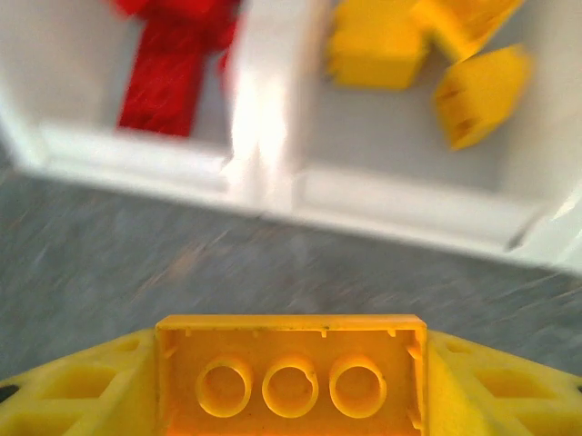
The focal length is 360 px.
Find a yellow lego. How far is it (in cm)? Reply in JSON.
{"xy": [482, 88], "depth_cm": 15.3}
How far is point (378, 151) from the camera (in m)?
0.19
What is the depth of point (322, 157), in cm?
18.7
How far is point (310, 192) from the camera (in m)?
0.15
